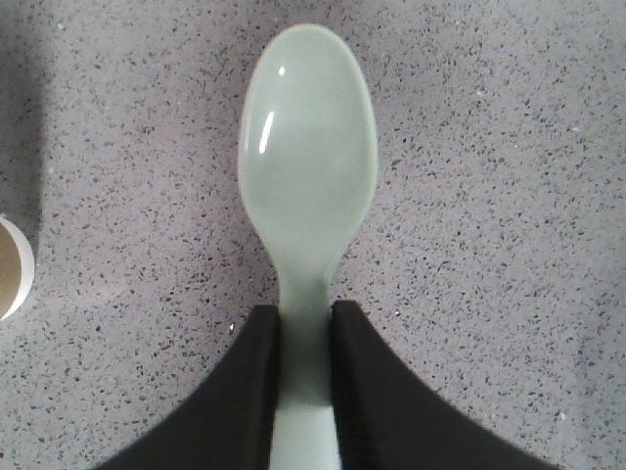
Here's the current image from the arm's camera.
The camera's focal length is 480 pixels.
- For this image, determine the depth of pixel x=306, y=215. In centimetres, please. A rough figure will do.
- about 13 centimetres
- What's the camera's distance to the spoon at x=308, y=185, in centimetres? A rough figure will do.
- about 13 centimetres
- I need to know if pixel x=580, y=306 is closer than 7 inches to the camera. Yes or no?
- no
